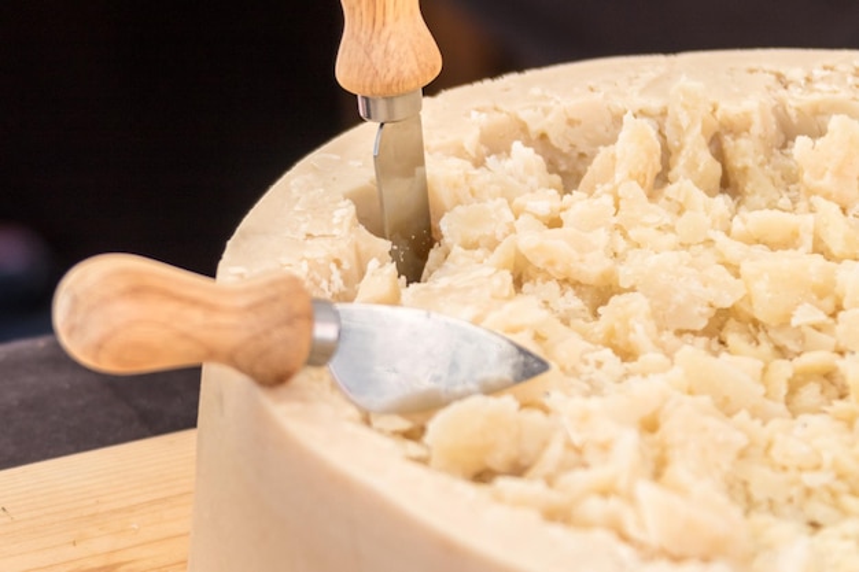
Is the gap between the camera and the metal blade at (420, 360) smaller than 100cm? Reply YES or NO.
YES

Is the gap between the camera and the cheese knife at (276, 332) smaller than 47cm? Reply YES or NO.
NO

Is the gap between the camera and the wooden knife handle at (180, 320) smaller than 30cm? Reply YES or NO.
NO

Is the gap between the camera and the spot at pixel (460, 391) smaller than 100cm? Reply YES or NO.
YES

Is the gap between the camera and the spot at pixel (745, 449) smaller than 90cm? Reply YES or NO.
YES

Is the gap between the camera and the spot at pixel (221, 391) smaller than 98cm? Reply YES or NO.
YES

